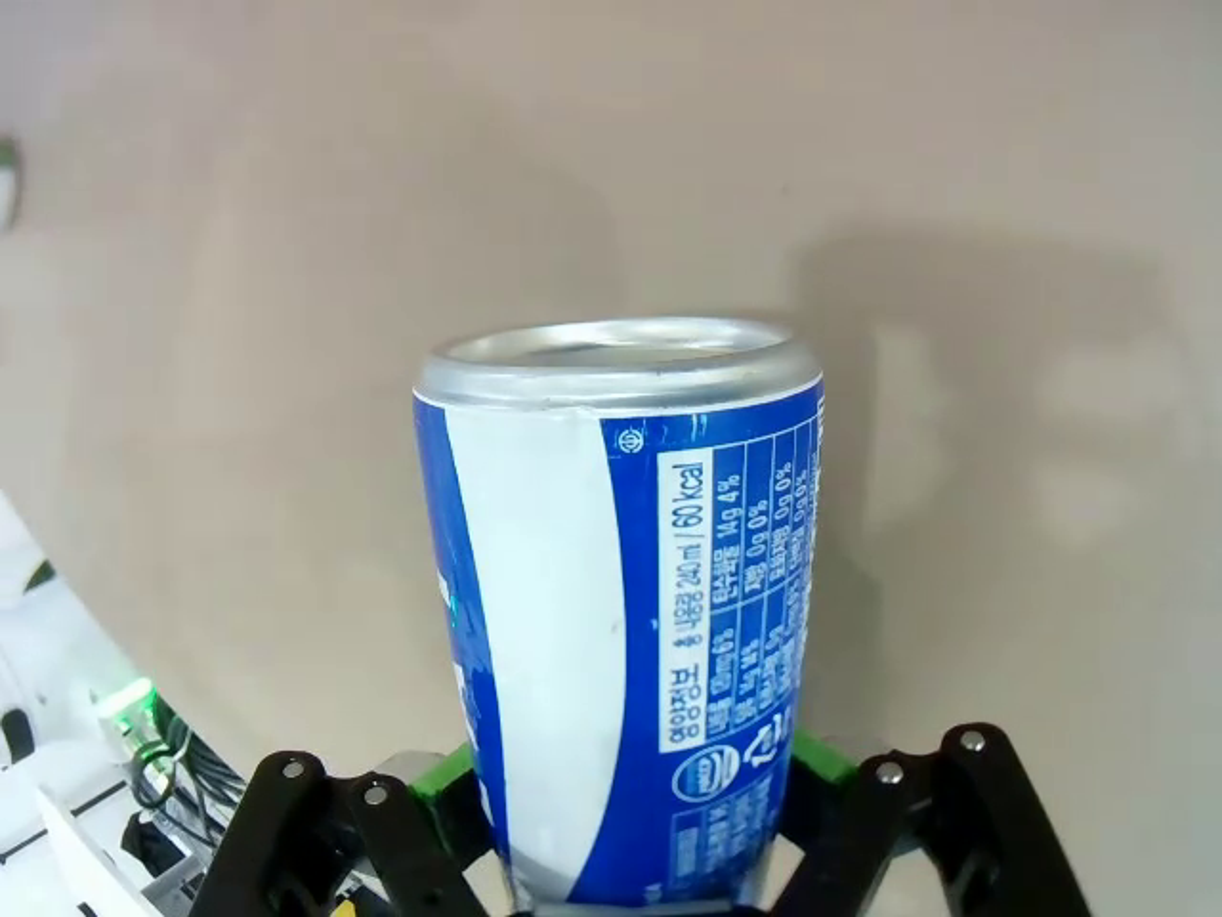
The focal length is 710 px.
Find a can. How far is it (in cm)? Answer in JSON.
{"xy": [621, 469], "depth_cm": 7.2}
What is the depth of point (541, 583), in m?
0.08
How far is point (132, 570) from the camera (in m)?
0.26
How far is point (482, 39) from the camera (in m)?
0.15
